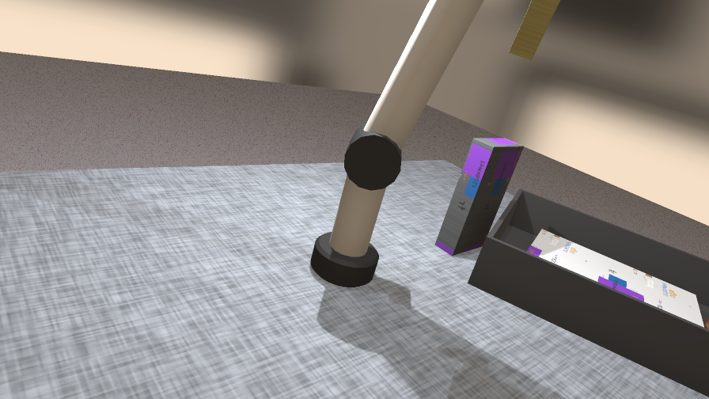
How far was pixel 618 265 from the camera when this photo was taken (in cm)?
76.7

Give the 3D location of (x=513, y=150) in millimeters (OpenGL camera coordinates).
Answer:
(235, 73, -691)

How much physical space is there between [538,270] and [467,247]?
150 mm

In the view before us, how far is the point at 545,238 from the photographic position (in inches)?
31.31

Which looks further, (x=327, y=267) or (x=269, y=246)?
(x=269, y=246)

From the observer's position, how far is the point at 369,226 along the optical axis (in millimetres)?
551

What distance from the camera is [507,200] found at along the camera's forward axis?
1045 mm

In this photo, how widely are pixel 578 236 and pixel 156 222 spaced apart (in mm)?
704

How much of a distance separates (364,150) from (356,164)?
0.057 ft

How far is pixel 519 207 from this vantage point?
2.884 feet

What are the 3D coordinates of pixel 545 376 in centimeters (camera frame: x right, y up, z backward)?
(20.6, -19.0, -50.2)

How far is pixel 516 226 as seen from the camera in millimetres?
890

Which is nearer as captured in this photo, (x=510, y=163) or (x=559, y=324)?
(x=559, y=324)

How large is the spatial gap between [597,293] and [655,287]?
0.224 meters

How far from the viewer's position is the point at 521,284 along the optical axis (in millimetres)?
614

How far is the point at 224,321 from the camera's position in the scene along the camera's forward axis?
17.84 inches

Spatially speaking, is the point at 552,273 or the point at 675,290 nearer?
the point at 552,273
